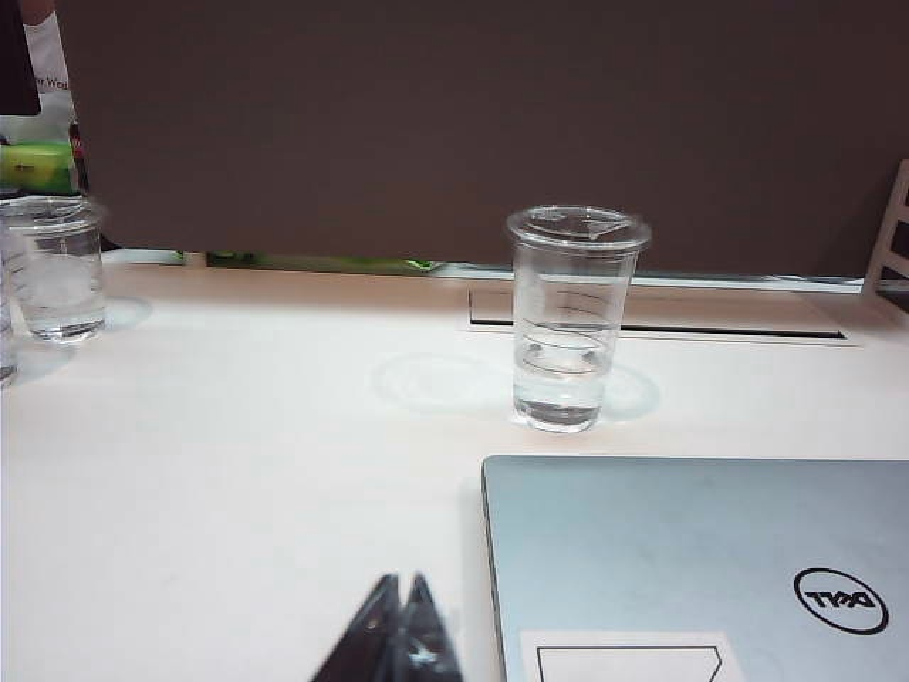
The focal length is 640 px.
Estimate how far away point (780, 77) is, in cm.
63.9
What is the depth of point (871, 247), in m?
0.718
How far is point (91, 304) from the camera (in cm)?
56.5
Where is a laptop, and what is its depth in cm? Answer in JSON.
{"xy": [749, 569], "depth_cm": 31.8}
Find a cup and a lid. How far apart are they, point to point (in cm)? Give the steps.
Cup: pixel (575, 252), depth: about 39.2 cm
Lid: pixel (560, 228), depth: about 41.7 cm
Gap across the image: about 2.0 cm
Depth gap = 41.7 - 39.2 = 2.5 cm
Total distance = sqrt(gap across the image^2 + depth gap^2) = sqrt(2.0^2 + 2.5^2) = 3.2 cm
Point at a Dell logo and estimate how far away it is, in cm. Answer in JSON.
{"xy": [834, 597], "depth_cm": 30.4}
